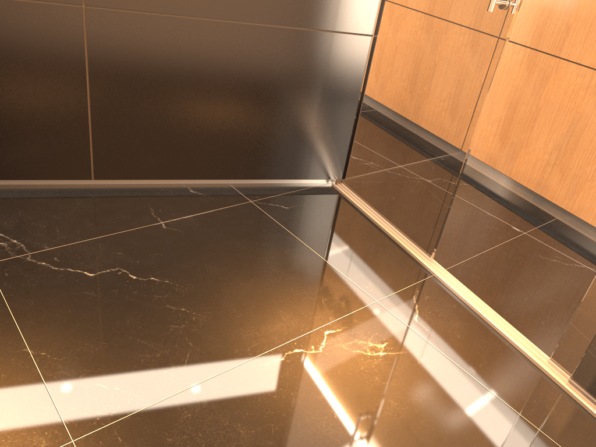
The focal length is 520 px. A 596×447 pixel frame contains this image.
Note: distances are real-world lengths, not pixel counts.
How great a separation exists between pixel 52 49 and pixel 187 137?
2.48 feet

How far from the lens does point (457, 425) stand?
5.89ft

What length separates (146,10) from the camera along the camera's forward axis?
242 cm

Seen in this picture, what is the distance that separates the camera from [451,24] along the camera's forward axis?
233 cm

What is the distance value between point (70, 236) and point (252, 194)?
1.04 m

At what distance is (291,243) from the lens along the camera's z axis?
263 centimetres

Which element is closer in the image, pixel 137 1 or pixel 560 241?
pixel 137 1

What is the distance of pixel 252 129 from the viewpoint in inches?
114

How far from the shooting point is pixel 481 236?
3.02m

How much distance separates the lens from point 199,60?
2.61m

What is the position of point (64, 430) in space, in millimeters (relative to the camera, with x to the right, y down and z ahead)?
(-701, 622, 1548)

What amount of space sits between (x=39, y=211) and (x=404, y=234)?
6.13 ft

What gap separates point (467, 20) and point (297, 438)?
184cm

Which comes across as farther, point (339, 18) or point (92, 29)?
point (339, 18)

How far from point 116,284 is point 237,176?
1.10m

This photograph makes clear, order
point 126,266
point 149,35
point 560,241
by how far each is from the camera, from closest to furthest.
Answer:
point 126,266, point 149,35, point 560,241

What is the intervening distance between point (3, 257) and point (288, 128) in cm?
158

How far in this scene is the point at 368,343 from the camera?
2.08 metres

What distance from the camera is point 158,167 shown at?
285 cm

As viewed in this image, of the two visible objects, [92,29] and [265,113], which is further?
[265,113]

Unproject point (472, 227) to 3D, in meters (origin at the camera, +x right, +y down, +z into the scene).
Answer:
(1.05, 0.02, 3.10)

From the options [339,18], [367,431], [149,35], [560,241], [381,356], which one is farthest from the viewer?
[560,241]

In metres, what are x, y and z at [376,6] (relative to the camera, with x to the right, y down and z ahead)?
(0.42, -1.16, 2.75)
